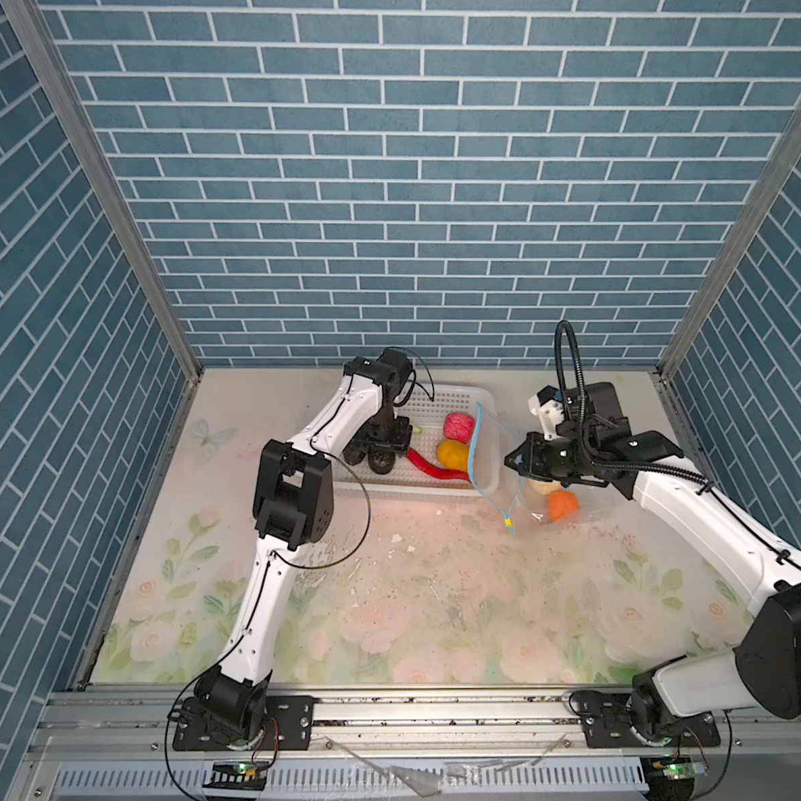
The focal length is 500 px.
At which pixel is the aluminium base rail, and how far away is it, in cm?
(92, 750), 73.6 cm
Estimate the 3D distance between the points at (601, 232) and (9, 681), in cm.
122.8
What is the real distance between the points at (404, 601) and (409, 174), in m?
0.763
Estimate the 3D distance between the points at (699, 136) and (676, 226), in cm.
16.8
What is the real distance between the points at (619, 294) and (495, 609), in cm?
72.4
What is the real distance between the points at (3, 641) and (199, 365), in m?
0.728
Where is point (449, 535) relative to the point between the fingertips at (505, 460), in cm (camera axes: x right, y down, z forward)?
-8.6, 15.4, 11.6
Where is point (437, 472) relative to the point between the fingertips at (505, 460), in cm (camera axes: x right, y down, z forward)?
-10.6, 4.2, 17.8
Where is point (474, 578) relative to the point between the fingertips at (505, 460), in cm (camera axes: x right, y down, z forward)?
-4.5, 22.1, 6.4
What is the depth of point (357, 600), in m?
0.874
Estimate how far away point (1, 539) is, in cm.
68.0
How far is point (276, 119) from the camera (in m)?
0.833
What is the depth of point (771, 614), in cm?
42.7
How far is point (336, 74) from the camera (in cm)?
77.7
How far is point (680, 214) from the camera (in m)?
0.966
